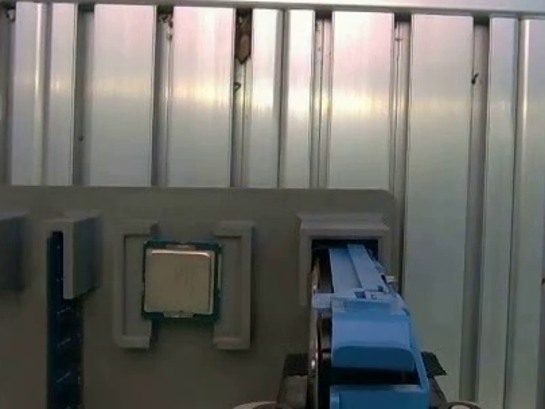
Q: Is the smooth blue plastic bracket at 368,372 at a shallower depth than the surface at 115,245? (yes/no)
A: Yes
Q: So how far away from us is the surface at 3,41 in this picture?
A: 28.0 cm
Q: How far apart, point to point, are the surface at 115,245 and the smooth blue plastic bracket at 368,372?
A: 17.6 cm
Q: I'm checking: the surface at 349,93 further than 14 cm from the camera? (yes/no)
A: Yes
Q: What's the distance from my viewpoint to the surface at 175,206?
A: 26.4 cm
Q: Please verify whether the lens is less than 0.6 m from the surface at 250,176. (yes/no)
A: Yes
